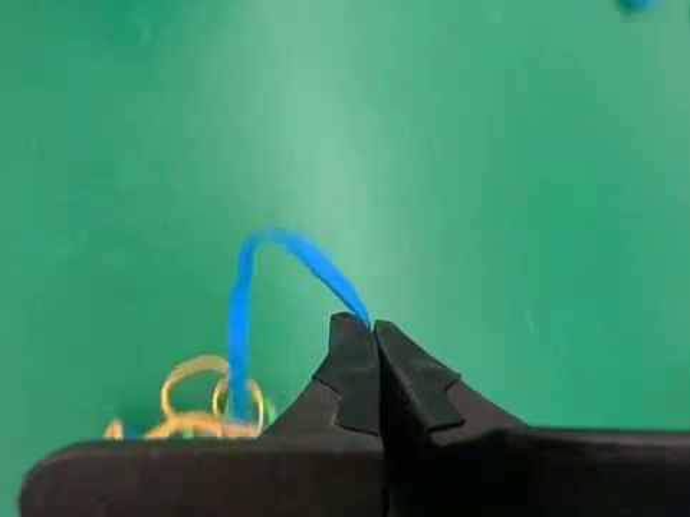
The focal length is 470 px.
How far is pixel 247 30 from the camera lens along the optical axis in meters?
0.256

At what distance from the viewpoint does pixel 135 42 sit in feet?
0.801

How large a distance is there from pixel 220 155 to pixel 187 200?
0.030m

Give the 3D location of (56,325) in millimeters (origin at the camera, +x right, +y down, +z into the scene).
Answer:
(-147, 34, 232)

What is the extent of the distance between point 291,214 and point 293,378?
0.090m

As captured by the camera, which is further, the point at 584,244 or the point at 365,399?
the point at 584,244

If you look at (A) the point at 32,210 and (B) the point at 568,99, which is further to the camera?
(B) the point at 568,99

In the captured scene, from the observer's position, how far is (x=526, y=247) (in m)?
0.284

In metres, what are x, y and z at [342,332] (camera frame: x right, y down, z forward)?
(-0.001, 0.016, 0.099)

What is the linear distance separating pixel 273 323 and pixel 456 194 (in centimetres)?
12.9

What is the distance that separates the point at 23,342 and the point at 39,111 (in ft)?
0.390

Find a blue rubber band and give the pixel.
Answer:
[240, 302]

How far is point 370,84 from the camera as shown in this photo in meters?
0.269

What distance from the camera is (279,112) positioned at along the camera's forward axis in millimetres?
258

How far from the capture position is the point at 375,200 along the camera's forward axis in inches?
10.51

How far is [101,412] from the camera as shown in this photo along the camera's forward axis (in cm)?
23.5

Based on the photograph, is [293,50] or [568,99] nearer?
[293,50]

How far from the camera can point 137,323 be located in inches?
9.44
